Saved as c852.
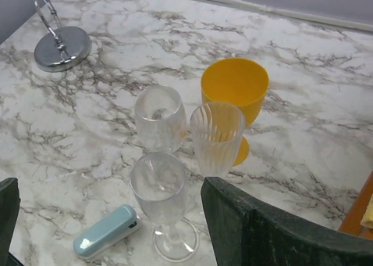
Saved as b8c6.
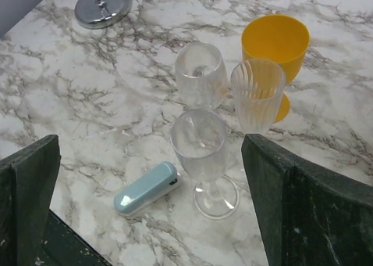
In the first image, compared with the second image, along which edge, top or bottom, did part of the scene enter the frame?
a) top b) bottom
a
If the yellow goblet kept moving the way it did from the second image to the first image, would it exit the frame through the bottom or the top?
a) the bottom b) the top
a
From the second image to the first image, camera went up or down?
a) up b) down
a
